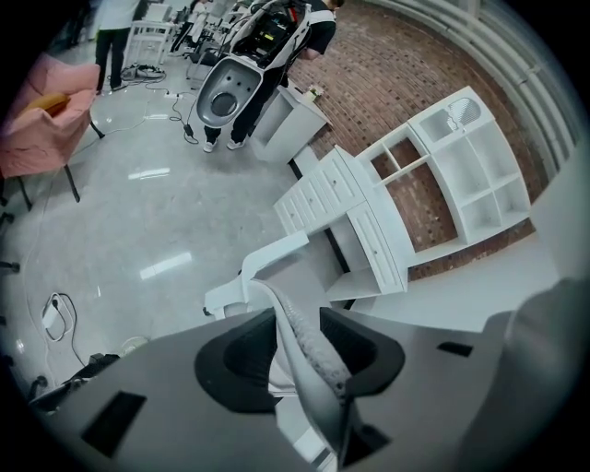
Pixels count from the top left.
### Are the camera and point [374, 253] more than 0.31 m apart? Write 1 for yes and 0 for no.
1

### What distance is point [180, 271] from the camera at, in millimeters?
617

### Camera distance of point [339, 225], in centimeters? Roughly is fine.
152

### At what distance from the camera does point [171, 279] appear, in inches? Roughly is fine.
23

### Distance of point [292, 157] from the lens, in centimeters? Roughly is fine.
153

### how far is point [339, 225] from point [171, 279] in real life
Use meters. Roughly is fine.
1.52

